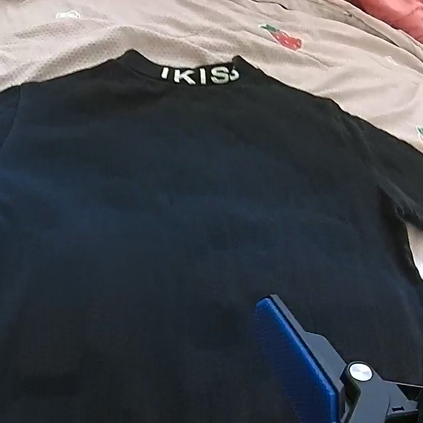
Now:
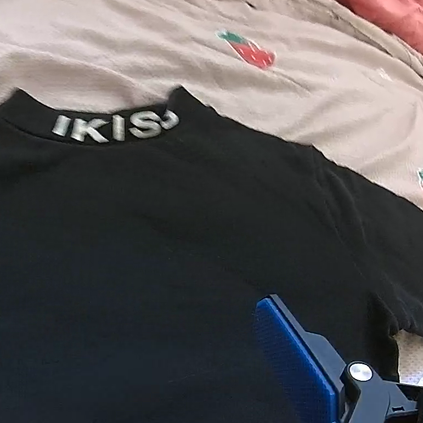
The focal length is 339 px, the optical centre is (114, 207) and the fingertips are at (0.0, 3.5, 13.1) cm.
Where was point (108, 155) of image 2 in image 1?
[197, 92]
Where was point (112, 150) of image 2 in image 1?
[199, 89]
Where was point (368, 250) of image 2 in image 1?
[374, 161]
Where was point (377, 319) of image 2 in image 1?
[385, 202]
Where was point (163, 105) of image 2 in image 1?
[231, 64]
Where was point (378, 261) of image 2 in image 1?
[383, 171]
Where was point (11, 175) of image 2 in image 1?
[136, 97]
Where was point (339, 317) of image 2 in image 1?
[356, 196]
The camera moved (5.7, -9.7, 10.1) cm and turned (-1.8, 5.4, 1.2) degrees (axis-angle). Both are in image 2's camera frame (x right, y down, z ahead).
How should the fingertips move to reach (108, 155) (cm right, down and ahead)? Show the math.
Match in image 1: (197, 92)
Lens distortion: too large to triangulate
Estimated depth ≈ 23.0 cm
Right of the camera = (x - centre x) * depth / focal length = (108 - 114) * 23.0 / 339 = -0.4 cm
Down from the camera = (y - centre y) * depth / focal length = (155 - 207) * 23.0 / 339 = -3.5 cm
Offset = (right, down, depth) - fingertips = (-0.4, -3.5, 23.0) - (0.0, 3.5, 13.1) = (-0.4, -7.0, 9.9) cm
Would the fingertips close on that exact spot? no
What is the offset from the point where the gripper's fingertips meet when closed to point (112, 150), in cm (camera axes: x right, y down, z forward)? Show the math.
Match in image 1: (199, 89)
Lens distortion: too large to triangulate
Estimated depth ≈ 23.3 cm
Right of the camera = (x - centre x) * depth / focal length = (112 - 114) * 23.3 / 339 = -0.1 cm
Down from the camera = (y - centre y) * depth / focal length = (150 - 207) * 23.3 / 339 = -3.9 cm
Offset = (right, down, depth) - fingertips = (-0.1, -3.9, 23.3) - (0.0, 3.5, 13.1) = (-0.1, -7.4, 10.2) cm
Would the fingertips close on that exact spot? no
